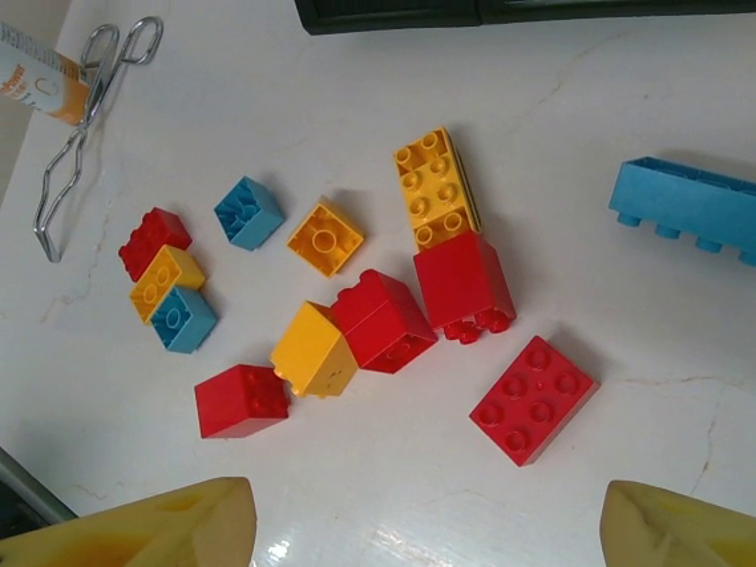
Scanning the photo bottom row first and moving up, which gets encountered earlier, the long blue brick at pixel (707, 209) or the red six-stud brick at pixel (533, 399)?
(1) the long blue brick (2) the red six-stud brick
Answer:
(2)
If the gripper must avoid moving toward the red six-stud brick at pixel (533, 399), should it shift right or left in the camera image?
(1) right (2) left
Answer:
(2)
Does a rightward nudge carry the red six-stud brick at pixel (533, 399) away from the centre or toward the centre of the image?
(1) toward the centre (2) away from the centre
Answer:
(2)
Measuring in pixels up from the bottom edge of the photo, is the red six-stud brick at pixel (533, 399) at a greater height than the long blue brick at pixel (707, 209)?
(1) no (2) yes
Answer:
(1)
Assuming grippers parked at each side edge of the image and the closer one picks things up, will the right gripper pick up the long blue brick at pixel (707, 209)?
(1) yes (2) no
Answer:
(1)
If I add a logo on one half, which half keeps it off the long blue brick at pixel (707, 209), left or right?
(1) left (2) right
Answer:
(1)
